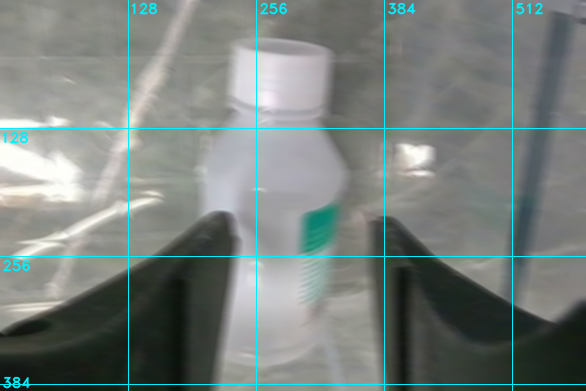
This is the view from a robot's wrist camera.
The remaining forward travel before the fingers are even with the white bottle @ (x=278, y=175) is 1.1 centimetres.
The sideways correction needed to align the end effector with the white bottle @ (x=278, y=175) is 0.9 centimetres to the left.
